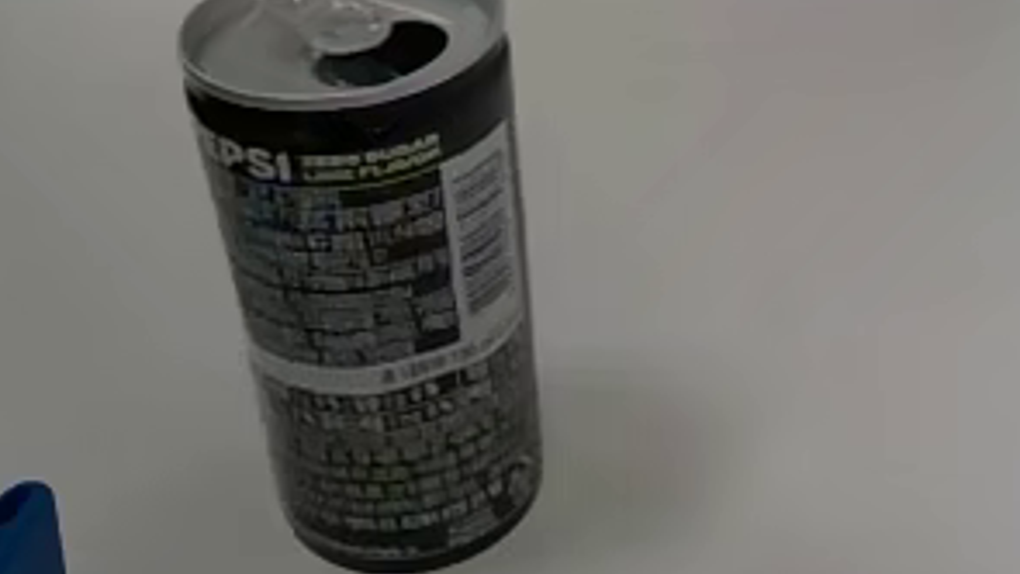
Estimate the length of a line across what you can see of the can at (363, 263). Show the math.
Actual size ~ 4.8 cm
Edges: (236, 283), (523, 239)
Size in the image = sqrt((523 - 236)**2 + (283 - 239)**2) = 290 px
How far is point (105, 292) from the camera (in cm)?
32.8
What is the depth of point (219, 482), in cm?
27.3
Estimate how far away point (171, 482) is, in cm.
27.4
